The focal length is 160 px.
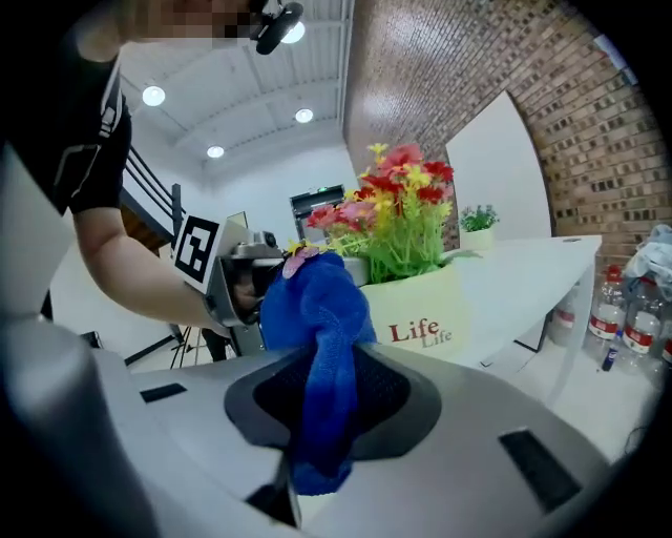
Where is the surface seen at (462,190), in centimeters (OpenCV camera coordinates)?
(121.6, -72.1, 120.7)

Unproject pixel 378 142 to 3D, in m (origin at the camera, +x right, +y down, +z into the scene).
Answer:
(0.864, -2.536, 2.728)

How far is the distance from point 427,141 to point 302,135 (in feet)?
16.979

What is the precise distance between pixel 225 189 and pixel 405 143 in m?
5.951

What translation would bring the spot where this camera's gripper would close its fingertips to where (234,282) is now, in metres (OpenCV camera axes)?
(-0.076, -0.039, 0.009)

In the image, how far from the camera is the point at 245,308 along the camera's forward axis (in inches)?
4.80

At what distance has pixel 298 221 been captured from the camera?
5.144 metres

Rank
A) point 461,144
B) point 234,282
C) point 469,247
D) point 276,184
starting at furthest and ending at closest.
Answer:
point 276,184, point 461,144, point 469,247, point 234,282

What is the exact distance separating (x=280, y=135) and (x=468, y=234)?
683.1cm

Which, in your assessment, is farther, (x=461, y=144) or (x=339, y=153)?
(x=339, y=153)

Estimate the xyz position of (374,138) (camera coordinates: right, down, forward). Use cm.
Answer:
(81.2, -274.2, 282.8)

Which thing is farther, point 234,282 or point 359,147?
point 359,147

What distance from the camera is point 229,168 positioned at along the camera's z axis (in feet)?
15.536

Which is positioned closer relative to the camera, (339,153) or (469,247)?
(469,247)

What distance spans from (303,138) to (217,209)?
4.076 meters

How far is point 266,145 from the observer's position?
474.1cm

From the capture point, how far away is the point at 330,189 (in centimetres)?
507.6

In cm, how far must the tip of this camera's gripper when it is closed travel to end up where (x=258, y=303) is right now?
7.0

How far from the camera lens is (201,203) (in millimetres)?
4177

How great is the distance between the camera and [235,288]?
115 millimetres

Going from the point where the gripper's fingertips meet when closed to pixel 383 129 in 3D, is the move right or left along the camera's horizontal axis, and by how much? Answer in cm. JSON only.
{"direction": "right", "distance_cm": 88.6}

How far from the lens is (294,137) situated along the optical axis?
4776 millimetres

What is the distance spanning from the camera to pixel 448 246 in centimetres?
178.2

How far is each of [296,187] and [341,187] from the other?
5.045 feet

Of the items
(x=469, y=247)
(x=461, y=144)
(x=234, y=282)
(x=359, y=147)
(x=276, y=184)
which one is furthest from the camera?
(x=276, y=184)

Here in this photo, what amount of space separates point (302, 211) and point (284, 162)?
1.979 meters
